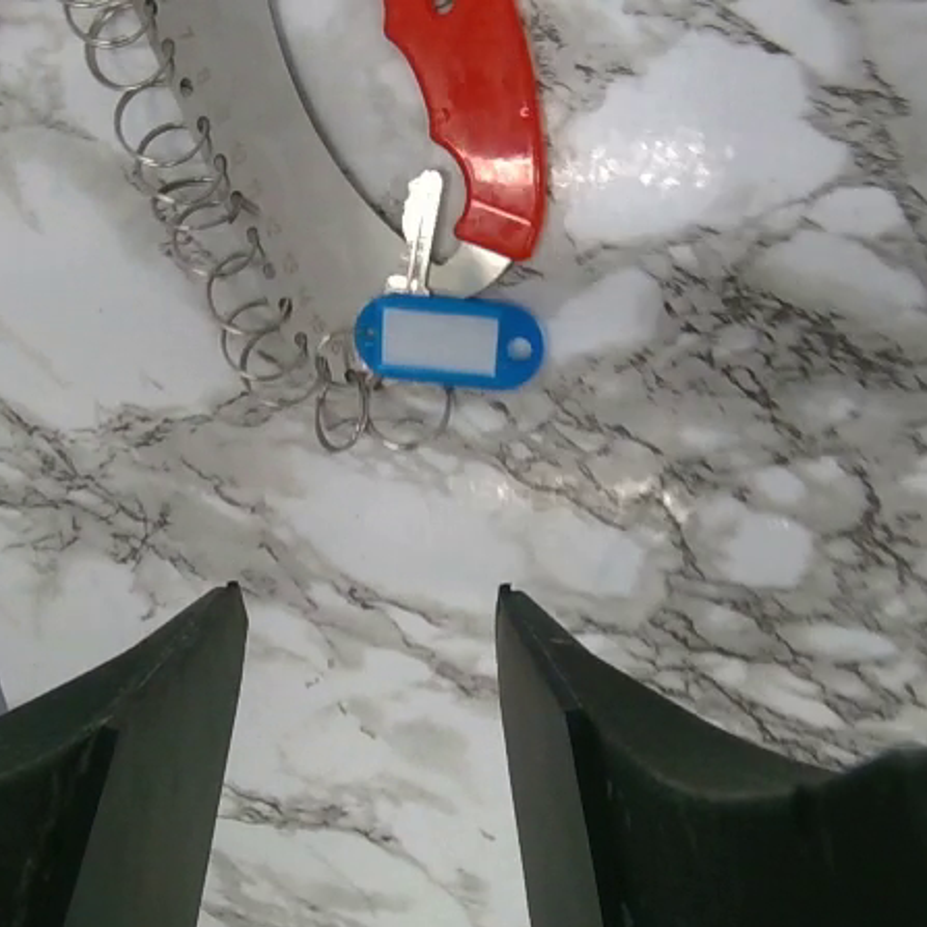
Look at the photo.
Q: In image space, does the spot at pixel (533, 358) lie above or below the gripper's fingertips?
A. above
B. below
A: A
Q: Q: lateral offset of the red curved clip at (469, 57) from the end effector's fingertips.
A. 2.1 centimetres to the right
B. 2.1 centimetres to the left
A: A
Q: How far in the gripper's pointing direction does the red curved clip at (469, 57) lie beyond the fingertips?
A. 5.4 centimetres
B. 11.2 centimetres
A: B
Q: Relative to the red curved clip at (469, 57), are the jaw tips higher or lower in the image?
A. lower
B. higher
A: A
